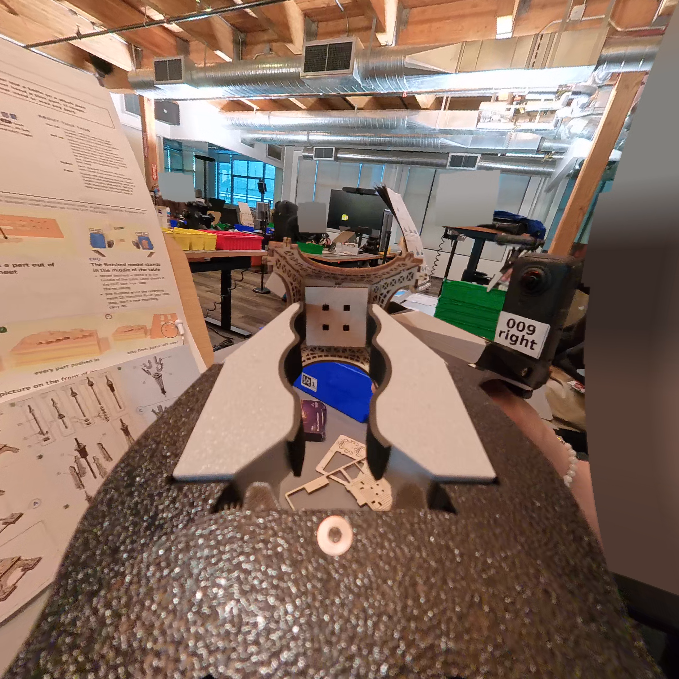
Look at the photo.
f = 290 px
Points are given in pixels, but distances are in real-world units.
Checking: how far is the spot at (274,364) from the spot at (201,323)?
Measured point to point, the spot at (274,364) and the spot at (201,323) are 40.4 cm apart.
Compute the depth difference, the spot at (498,89) minus the spot at (257,421).
The additional distance from the camera to the spot at (498,89), beyond the spot at (257,421), is 309.5 cm.
the spot at (314,245) or the spot at (201,323) nearer to camera
Looking at the spot at (314,245) and the spot at (201,323), what sits nearer the lens is the spot at (201,323).
Which is nearer to us in this shot, the spot at (274,364) or the spot at (5,269)?
Of the spot at (274,364) and the spot at (5,269), the camera is closer to the spot at (274,364).
